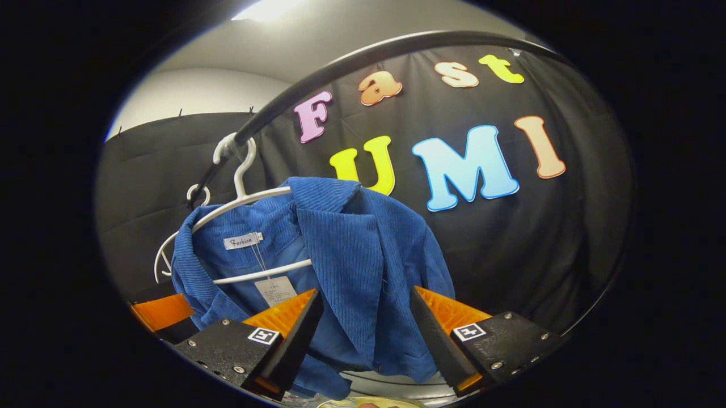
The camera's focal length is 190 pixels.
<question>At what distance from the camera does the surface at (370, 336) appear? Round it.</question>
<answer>18cm</answer>
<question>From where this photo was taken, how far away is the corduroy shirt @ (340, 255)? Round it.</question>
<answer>17cm</answer>
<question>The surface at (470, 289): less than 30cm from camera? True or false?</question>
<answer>false</answer>
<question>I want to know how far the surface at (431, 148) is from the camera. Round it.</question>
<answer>64cm</answer>
